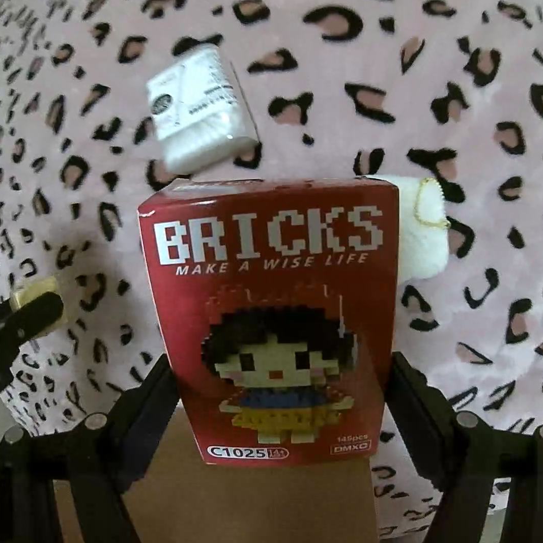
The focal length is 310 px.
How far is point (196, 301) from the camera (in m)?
0.091
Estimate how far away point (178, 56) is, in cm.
13.2
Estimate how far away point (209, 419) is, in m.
0.109
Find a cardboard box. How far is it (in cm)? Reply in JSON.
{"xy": [274, 283], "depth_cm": 9.0}
